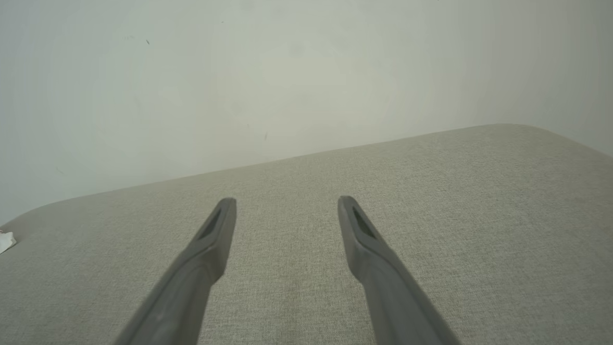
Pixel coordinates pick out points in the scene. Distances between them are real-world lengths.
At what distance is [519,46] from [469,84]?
0.357 feet

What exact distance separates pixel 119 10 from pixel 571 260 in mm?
779

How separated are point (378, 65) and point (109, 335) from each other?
1.965 feet

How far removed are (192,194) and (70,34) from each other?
0.492m

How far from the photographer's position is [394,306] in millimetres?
64

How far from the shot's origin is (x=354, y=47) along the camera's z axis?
1.781 feet

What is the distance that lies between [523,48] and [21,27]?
3.497 feet

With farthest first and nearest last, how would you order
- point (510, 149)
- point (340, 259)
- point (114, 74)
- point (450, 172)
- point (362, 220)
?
point (114, 74) → point (510, 149) → point (450, 172) → point (340, 259) → point (362, 220)

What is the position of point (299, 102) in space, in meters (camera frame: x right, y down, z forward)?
(-0.015, -0.154, 0.589)

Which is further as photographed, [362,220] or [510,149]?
[510,149]

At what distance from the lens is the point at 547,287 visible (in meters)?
0.170

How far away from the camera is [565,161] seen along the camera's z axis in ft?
0.993

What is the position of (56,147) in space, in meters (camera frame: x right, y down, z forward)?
(-0.660, -0.069, 0.641)

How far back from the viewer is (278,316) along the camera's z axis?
0.185 metres

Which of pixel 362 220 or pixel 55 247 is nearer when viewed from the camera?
pixel 362 220

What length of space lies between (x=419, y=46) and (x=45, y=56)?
2.681 feet

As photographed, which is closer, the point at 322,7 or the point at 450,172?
the point at 450,172

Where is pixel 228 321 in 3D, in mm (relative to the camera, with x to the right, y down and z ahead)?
(-61, 117, 188)

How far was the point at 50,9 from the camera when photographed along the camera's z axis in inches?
20.57

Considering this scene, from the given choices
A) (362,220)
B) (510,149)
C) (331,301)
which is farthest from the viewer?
(510,149)

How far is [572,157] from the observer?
30.7cm

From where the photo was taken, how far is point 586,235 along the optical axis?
0.201 m

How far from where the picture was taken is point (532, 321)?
0.153 metres
